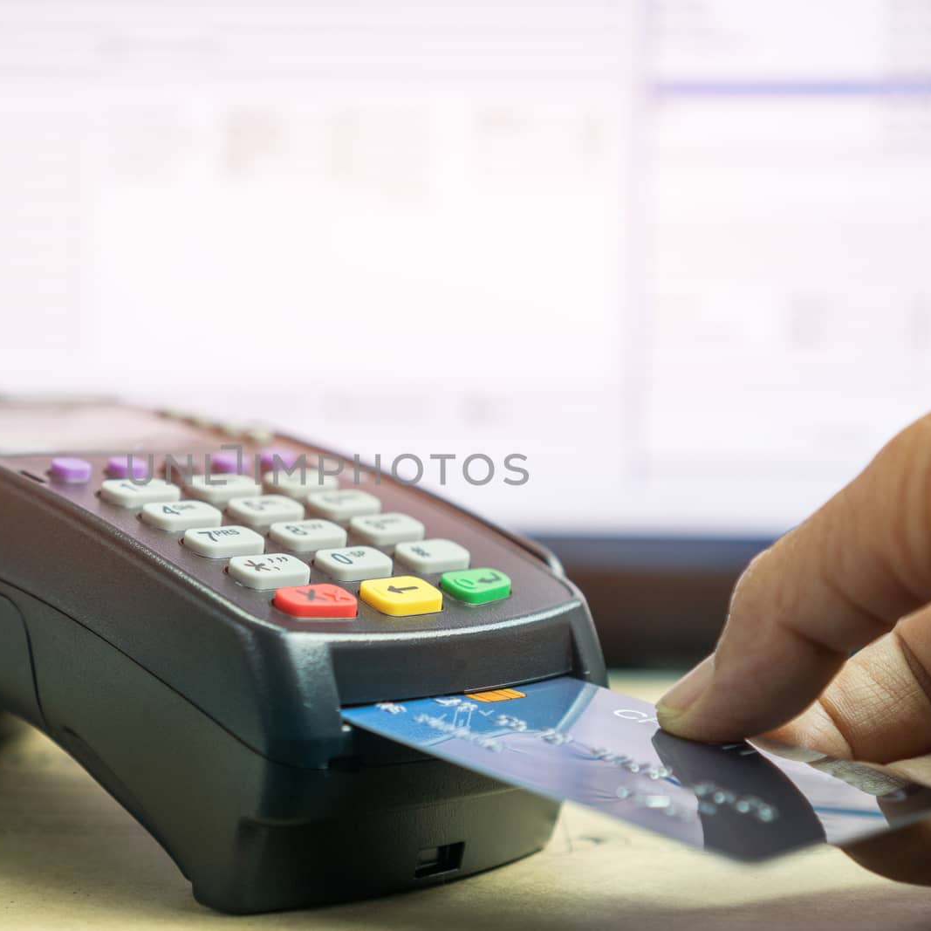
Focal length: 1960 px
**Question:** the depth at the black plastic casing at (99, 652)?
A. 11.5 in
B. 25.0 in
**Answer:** A.

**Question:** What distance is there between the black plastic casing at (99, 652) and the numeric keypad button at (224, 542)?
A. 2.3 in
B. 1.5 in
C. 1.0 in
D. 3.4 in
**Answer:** C.

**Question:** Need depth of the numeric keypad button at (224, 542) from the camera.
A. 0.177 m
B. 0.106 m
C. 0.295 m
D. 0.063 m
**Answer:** C.

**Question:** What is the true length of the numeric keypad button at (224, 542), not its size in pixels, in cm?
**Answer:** 1.3 cm.

